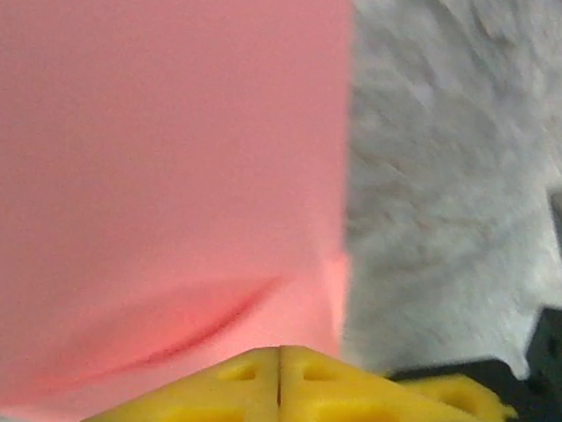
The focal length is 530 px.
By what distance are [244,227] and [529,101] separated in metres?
0.164

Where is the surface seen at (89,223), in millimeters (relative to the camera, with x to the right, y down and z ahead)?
(-38, 2, 103)

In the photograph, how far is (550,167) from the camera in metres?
0.268

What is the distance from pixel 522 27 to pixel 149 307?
183 mm

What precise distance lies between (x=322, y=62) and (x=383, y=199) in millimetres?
54

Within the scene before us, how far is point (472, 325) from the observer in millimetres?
246

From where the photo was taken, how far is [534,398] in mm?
157

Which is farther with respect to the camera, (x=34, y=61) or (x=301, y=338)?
(x=301, y=338)

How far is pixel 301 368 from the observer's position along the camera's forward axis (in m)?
0.082

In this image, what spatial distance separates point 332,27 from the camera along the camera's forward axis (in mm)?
136

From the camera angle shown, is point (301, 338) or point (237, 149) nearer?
point (237, 149)

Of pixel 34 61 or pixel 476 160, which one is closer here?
pixel 34 61

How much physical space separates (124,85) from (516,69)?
0.176 metres

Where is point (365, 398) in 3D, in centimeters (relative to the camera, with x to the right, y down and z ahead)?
(1.1, 2.5, 7.2)

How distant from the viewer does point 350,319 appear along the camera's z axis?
175 millimetres

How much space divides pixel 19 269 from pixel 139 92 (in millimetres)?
40

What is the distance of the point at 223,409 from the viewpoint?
0.072m

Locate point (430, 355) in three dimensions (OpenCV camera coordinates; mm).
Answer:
(62, 60, 223)

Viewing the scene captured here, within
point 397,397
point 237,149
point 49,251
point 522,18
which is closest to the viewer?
point 397,397

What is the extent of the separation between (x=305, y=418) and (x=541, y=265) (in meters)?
0.263

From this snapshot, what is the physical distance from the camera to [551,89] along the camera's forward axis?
24.6cm

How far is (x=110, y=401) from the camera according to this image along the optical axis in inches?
4.61

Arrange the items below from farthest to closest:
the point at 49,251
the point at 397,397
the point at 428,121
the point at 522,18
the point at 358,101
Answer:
the point at 522,18
the point at 428,121
the point at 358,101
the point at 49,251
the point at 397,397
